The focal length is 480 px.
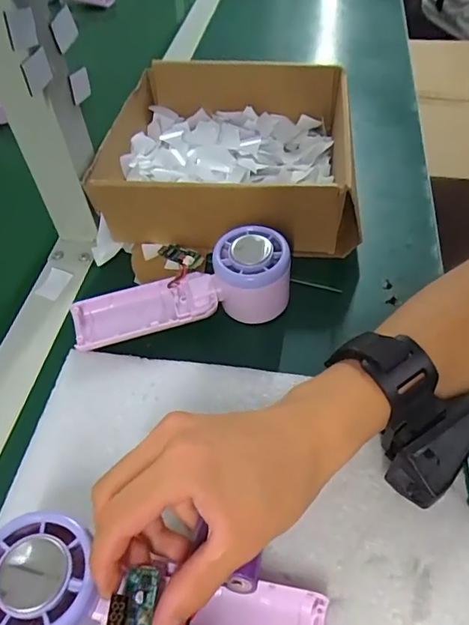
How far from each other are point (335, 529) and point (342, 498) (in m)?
0.018

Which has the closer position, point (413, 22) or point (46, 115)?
point (46, 115)

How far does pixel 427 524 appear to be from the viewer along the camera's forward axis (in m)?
0.268

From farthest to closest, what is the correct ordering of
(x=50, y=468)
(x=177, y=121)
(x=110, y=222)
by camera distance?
1. (x=177, y=121)
2. (x=110, y=222)
3. (x=50, y=468)

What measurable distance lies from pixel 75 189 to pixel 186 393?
0.201 metres

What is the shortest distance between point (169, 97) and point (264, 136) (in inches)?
4.59

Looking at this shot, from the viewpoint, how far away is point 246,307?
0.366 meters

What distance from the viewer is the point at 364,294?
383 mm

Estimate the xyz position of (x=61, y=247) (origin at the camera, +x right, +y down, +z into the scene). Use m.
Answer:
(-0.157, -0.059, 0.431)

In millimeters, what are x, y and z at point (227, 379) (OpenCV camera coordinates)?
(-5, 46, 328)

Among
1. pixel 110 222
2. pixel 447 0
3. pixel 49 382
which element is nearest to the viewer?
pixel 49 382

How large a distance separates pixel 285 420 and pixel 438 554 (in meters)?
0.115

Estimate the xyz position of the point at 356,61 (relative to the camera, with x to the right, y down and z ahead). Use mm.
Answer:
(159, -327, 620)

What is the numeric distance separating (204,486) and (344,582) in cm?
10.9

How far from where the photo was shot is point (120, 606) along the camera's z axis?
0.682 ft

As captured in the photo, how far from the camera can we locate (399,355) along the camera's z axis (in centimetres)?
26.7

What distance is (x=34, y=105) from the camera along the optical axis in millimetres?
338

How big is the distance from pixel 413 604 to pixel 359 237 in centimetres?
25.7

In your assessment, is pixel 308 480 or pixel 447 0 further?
pixel 447 0

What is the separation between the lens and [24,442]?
1.029ft

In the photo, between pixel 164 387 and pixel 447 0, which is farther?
pixel 447 0

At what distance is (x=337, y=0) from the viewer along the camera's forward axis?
0.855 m

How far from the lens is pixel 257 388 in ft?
1.066
